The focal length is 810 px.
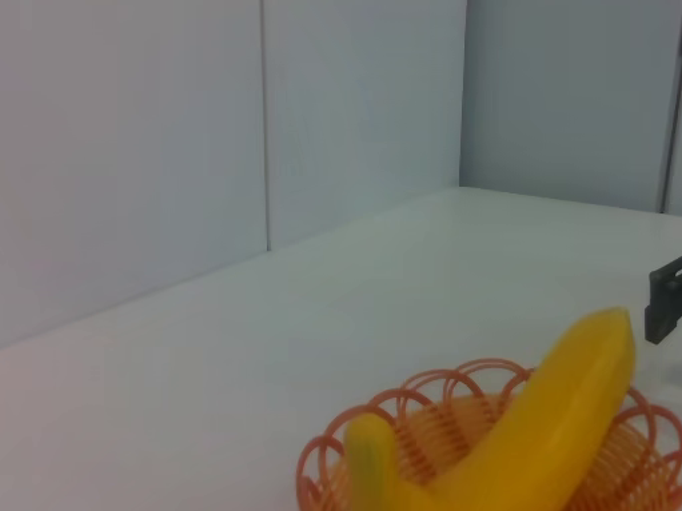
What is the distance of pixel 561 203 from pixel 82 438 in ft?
2.143

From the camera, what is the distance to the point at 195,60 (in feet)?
2.031

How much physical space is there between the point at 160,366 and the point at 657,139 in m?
0.633

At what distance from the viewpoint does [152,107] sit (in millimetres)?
593

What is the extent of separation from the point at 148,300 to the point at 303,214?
20.3 cm

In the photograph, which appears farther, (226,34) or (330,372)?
(226,34)

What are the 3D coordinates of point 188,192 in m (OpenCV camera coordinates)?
(-0.119, -0.049, 0.639)

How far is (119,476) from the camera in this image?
0.385 metres

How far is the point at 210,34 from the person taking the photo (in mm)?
627

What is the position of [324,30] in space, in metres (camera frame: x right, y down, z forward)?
(-0.015, -0.207, 0.744)

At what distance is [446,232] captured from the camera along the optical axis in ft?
2.634

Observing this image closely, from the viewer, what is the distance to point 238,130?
67.1 centimetres

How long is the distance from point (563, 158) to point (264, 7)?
0.444m

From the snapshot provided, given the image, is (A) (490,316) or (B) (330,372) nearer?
(B) (330,372)

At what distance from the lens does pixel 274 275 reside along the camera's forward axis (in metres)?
0.672

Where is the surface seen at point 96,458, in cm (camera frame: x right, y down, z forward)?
(-11.8, 9.8, 40.1)

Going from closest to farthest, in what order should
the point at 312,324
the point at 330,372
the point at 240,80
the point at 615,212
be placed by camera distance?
the point at 330,372 → the point at 312,324 → the point at 240,80 → the point at 615,212

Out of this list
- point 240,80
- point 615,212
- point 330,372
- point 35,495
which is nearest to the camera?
point 35,495

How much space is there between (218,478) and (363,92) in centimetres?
51.3

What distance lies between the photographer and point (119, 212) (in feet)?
1.927

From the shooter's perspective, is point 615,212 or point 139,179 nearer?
point 139,179

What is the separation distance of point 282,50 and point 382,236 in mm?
202

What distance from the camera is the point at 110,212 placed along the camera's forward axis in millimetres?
580
